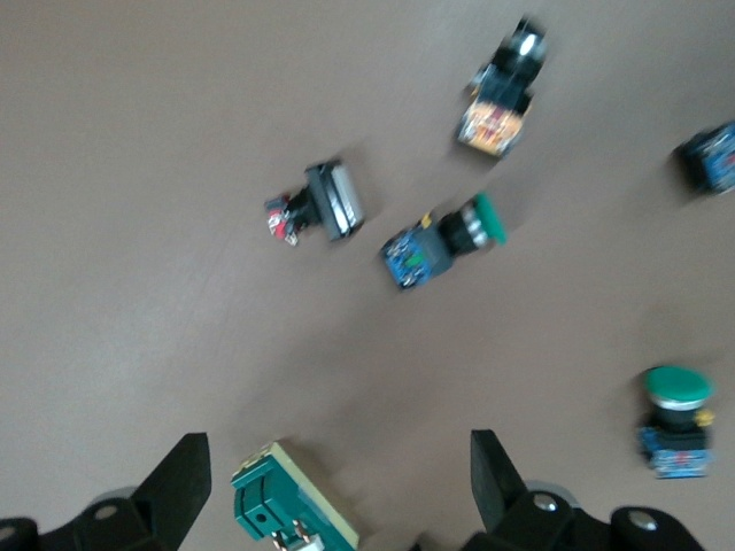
Measured left/right from the fingertips, the switch at (289, 503) sits 5.1 centimeters left.
The remaining forward travel before the fingers are even with the switch at (289, 503) is 17.3 centimeters.
